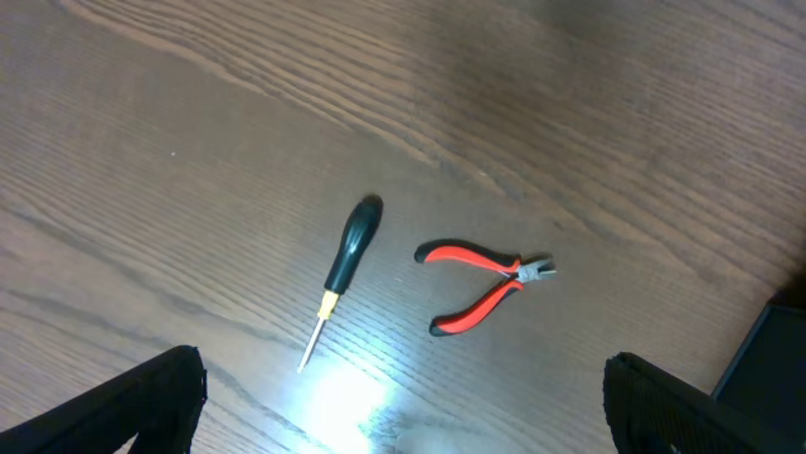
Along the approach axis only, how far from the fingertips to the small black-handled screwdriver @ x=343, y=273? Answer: 0.208m.
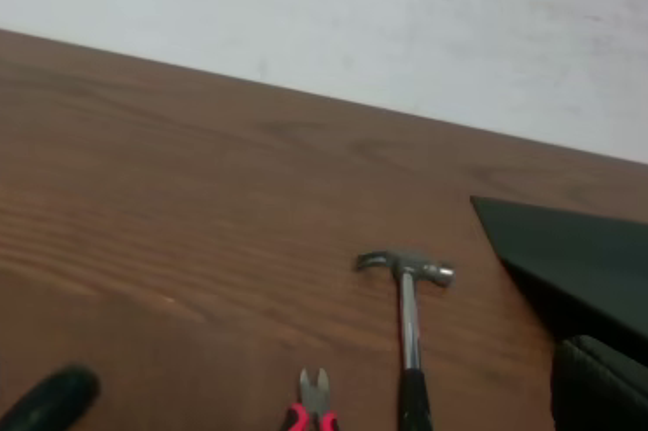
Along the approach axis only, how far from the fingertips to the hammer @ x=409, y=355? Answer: 0.169m.
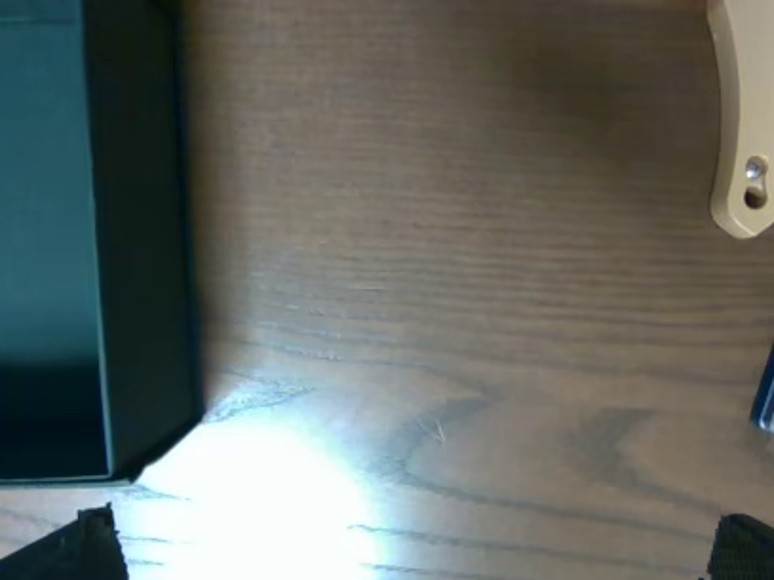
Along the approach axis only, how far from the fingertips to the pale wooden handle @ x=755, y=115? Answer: 0.203m.
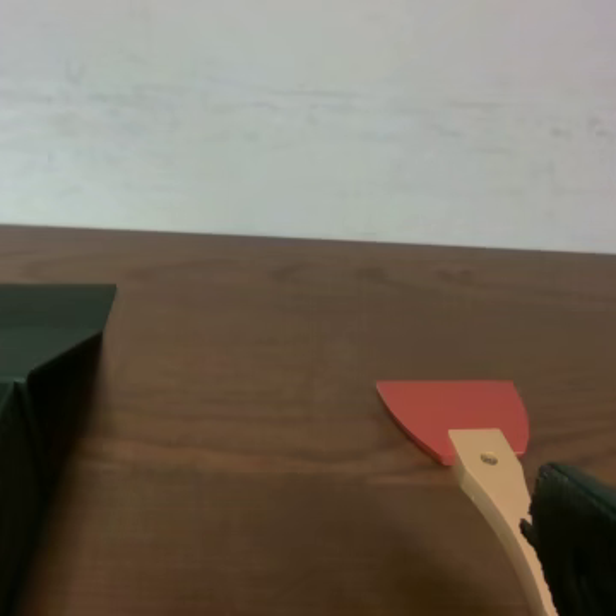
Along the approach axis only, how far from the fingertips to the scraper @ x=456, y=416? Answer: 0.219m.
